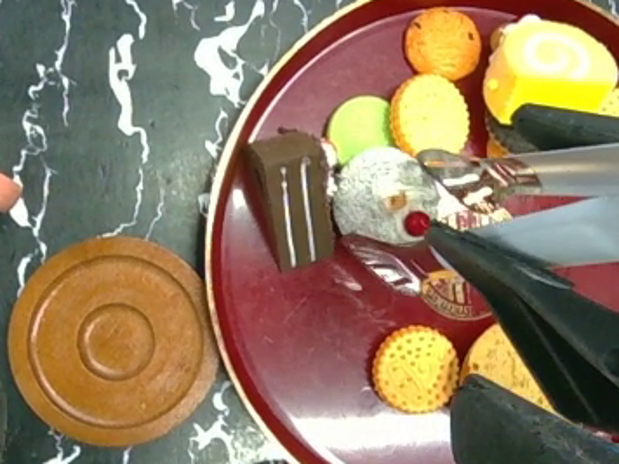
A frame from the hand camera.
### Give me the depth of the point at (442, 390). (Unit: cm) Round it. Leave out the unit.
42

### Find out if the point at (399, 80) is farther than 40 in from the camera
No

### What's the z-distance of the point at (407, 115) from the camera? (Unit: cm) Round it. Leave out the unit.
41

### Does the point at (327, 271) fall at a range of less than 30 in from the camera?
Yes

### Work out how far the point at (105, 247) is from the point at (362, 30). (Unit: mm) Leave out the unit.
183

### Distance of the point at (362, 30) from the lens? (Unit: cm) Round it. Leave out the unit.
42

